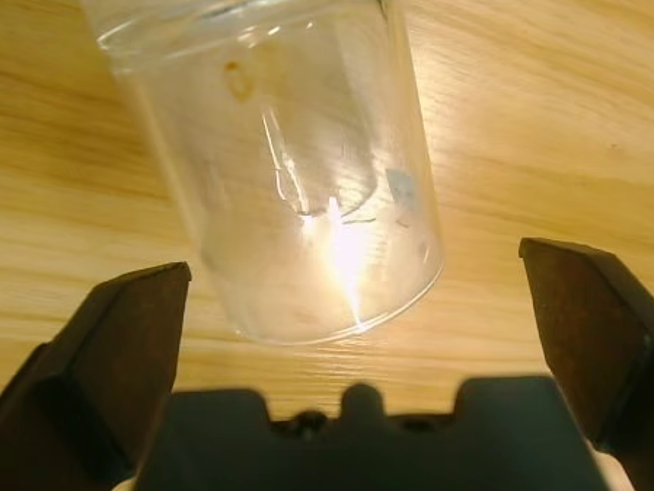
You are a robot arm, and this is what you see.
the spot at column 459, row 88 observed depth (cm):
15.3
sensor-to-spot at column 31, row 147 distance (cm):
13.9
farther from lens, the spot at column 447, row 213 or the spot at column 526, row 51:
spot at column 447, row 213
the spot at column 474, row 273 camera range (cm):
19.6
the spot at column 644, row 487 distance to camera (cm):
6.6
